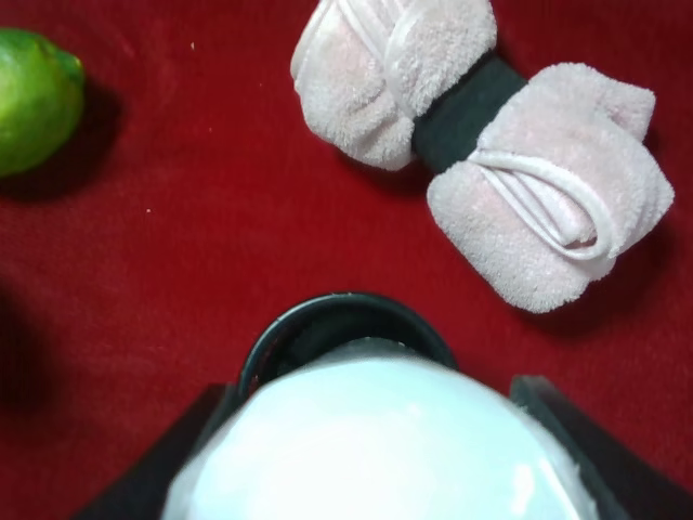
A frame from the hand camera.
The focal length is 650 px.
- What is the depth value of point (648,361)? Use a full sentence.
- Along the camera's viewing axis, point (648,361) is 0.338 m out.
- If I'm looking through this camera, how far away is point (369,139)? Use a full sentence.
- The distance from the camera to point (369,139) is 0.305 m.
- Distance of point (613,375) from the lens? Use a full sentence.
- The depth of point (613,375) is 0.338 m.
- Point (316,101) vs point (313,215): is the first one farther from the camera?
- No.
- Estimate how far from the lens point (127,406) is. Use a full sentence.
- Point (127,406) sits 0.350 m from the camera.
